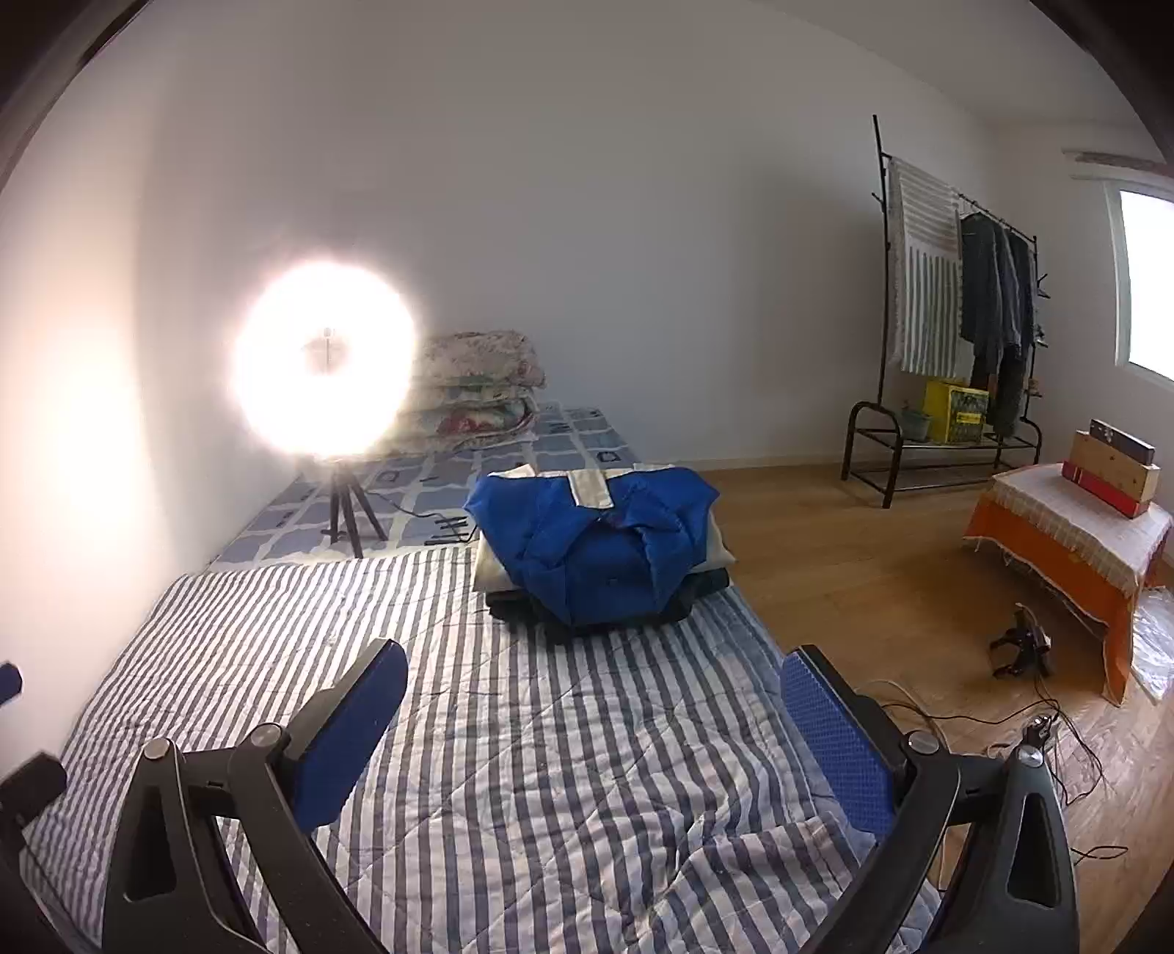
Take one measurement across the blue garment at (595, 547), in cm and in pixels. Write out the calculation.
Actual span ≈ 25.4 cm
Edges: (493, 552), (706, 543)
Span in the image = √((706 - 493)² + (552 - 543)²) = 213 px
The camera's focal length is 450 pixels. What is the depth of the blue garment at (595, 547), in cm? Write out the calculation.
Depth = focal length · actual span / span in the image = 450 · 25.4 / 213 = 53.7 cm
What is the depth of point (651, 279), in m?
1.61
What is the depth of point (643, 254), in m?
1.57
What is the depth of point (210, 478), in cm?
75.8
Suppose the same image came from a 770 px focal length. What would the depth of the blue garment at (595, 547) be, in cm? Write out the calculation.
Depth = focal length · actual span / span in the image = 770 · 25.4 / 213 = 91.8 cm
